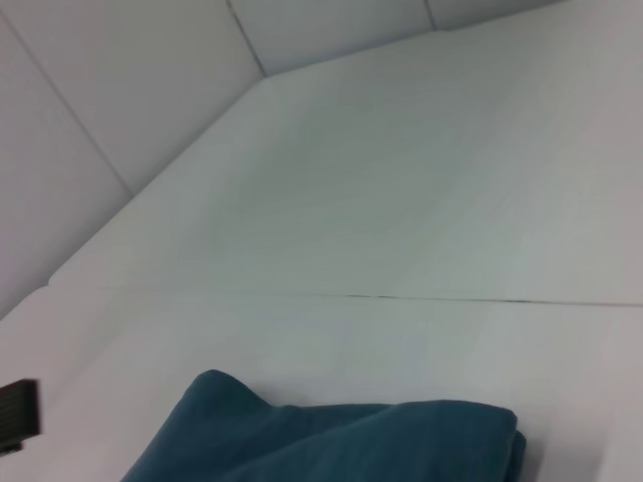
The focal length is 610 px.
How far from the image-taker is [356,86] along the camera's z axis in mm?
924

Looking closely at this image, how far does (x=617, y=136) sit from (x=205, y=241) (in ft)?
1.509

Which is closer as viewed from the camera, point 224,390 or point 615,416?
point 615,416

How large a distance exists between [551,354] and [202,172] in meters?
0.684

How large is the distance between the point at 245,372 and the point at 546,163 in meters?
0.316

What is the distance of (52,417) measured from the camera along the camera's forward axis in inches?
23.33

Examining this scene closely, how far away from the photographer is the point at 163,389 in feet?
1.756

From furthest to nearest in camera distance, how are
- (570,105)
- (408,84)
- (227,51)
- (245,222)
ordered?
(227,51) > (408,84) > (245,222) > (570,105)

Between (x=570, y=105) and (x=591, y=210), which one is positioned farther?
(x=570, y=105)

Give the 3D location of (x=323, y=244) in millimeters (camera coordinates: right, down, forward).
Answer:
(-4, 1, 602)

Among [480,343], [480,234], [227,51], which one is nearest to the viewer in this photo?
[480,343]

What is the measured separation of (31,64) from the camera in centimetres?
88.8

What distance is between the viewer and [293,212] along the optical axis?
68.8cm

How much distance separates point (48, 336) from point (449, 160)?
51.2 cm

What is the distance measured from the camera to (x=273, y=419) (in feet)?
1.436

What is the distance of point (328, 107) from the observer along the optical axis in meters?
0.910

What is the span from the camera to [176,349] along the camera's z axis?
1.892 feet

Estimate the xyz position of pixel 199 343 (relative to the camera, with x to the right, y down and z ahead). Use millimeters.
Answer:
(-118, 93, 566)

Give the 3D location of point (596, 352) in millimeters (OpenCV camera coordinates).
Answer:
(158, 65, 361)

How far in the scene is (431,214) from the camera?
0.556m

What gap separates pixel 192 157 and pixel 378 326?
655mm

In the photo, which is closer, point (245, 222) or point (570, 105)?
point (570, 105)

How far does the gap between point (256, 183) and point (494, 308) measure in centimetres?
45.4
